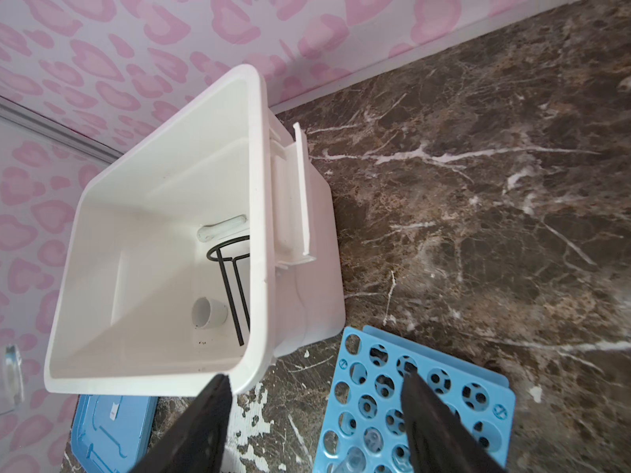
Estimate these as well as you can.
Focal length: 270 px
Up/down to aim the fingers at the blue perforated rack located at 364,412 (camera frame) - down
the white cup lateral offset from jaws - left 14.3 cm
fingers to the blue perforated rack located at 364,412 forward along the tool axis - 7.4 cm
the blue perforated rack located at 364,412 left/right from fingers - right 4.5 cm
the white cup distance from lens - 37.3 cm
